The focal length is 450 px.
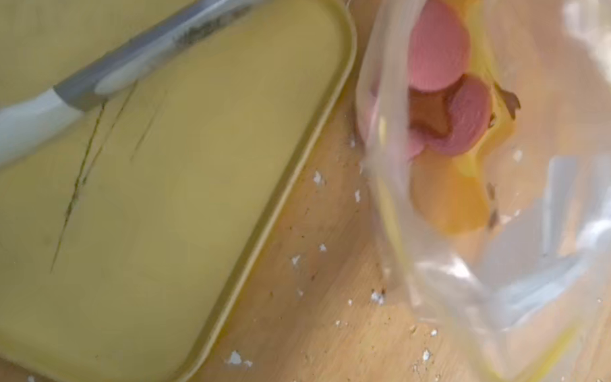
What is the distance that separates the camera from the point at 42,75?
0.28 m

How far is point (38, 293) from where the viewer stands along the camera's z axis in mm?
257

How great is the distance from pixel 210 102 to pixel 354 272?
114 millimetres

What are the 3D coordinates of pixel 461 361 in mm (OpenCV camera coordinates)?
(84, 87, 230)

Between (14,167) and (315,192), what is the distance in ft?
0.47

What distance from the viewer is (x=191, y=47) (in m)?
0.28

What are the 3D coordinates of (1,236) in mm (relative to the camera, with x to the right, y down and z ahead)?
(-136, 22, 264)

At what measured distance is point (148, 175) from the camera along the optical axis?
0.26 metres

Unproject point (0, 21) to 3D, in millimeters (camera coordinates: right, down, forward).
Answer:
(-144, -78, 285)

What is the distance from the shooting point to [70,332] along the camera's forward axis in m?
0.25

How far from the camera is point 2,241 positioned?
0.863ft

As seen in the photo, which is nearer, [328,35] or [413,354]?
[413,354]

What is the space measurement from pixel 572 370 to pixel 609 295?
0.157 feet

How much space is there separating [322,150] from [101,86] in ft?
0.34

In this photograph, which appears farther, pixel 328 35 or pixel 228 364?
pixel 328 35

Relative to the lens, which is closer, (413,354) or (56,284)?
(413,354)

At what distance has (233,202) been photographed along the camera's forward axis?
10.08 inches

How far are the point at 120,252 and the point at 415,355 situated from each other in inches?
6.13

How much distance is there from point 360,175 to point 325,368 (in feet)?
0.32

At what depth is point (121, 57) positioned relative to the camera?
0.827ft

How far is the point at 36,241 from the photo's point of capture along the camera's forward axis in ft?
0.86
